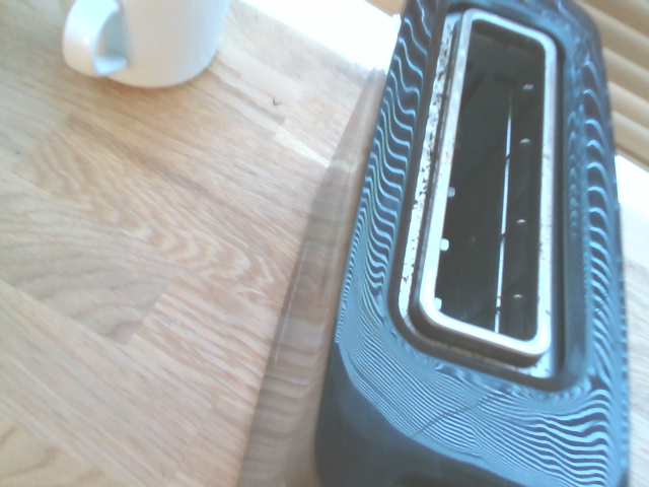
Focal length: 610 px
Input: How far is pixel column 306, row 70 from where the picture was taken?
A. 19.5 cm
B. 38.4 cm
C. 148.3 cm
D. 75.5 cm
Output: B. 38.4 cm
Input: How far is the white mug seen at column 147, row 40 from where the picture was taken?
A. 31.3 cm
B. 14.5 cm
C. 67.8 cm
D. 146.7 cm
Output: A. 31.3 cm
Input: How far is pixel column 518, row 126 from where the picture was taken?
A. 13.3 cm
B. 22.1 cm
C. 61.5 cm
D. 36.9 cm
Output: B. 22.1 cm
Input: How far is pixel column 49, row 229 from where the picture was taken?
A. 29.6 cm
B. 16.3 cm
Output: A. 29.6 cm
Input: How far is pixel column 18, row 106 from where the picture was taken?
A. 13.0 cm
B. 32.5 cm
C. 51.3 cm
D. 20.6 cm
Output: B. 32.5 cm
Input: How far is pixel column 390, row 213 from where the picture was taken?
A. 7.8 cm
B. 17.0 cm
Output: B. 17.0 cm
